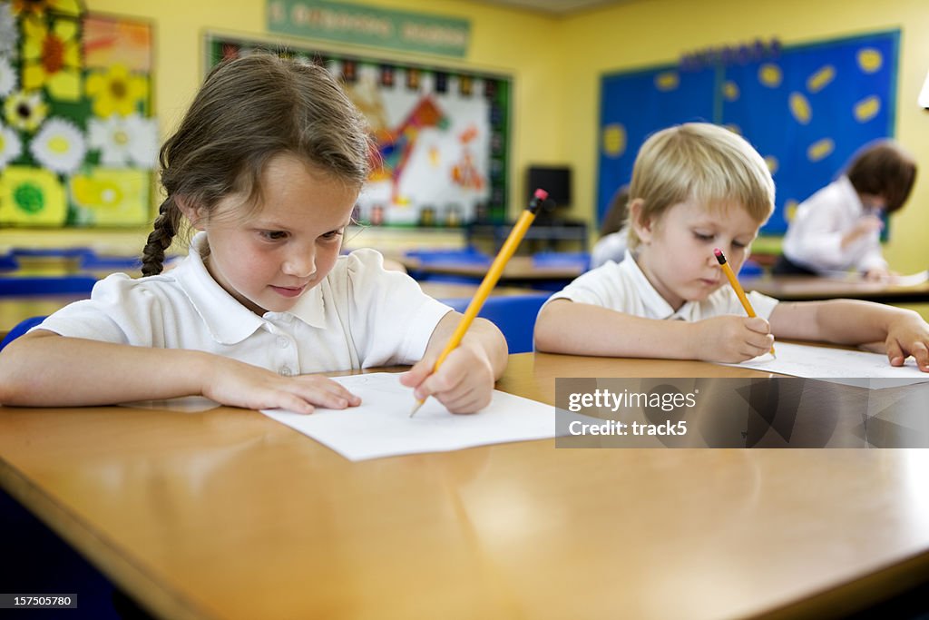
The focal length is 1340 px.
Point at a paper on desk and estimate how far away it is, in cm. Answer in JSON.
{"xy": [415, 431], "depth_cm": 143.5}
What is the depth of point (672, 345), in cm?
176.6
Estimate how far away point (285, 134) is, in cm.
161.9
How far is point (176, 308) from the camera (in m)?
1.661
